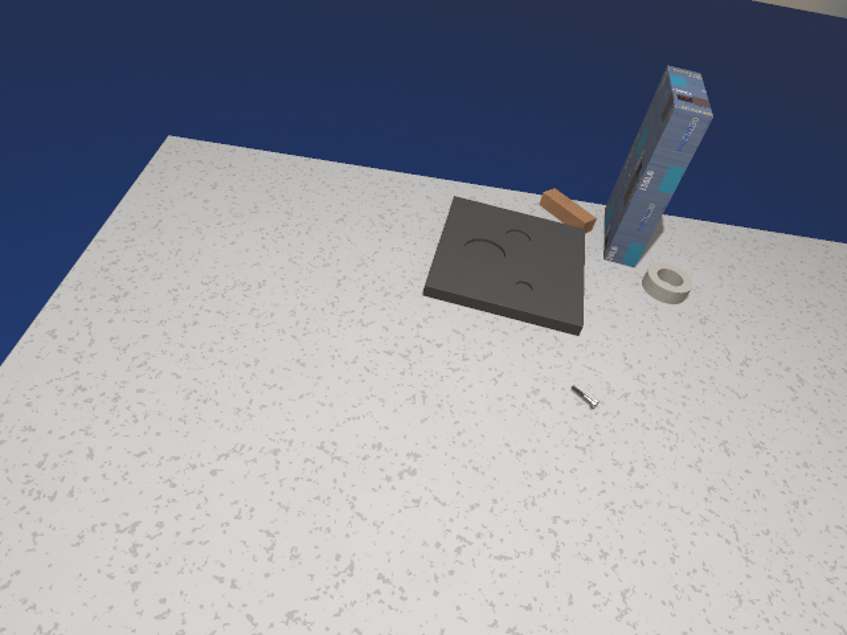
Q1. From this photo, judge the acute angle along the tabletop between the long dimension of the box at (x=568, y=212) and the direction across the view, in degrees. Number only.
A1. 52

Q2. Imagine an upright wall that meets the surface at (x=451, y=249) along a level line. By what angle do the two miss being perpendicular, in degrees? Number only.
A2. 0

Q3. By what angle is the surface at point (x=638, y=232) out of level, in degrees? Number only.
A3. 90

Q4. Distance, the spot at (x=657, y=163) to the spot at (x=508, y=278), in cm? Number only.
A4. 21

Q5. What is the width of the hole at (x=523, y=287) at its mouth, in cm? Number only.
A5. 2

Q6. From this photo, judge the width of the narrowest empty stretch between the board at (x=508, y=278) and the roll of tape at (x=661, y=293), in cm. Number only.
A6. 8

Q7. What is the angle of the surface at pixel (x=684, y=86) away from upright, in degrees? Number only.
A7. 90

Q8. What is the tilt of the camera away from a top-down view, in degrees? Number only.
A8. 46

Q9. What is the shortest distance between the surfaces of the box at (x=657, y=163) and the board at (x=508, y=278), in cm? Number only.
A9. 3

